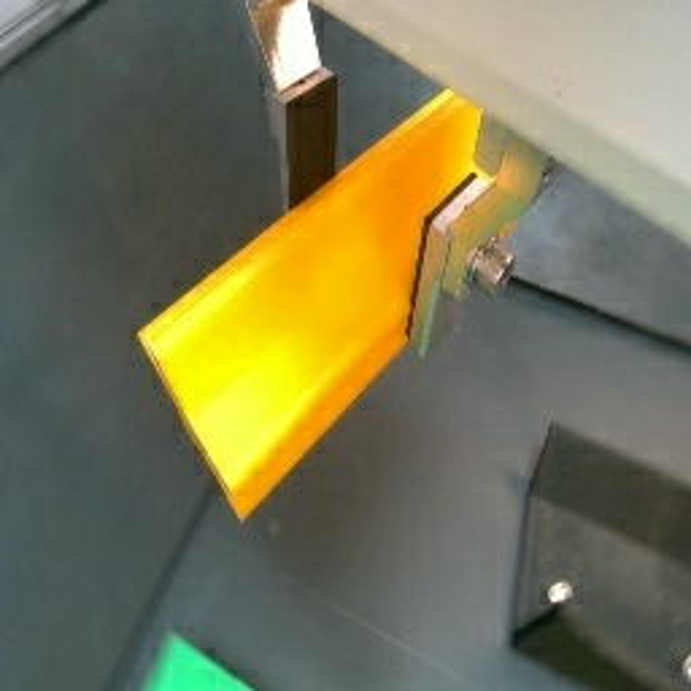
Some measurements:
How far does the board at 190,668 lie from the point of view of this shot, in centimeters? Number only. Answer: 20.6
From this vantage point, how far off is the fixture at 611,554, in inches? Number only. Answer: 10.7
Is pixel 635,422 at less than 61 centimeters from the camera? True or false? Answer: True.
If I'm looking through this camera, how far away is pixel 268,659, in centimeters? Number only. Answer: 25.1
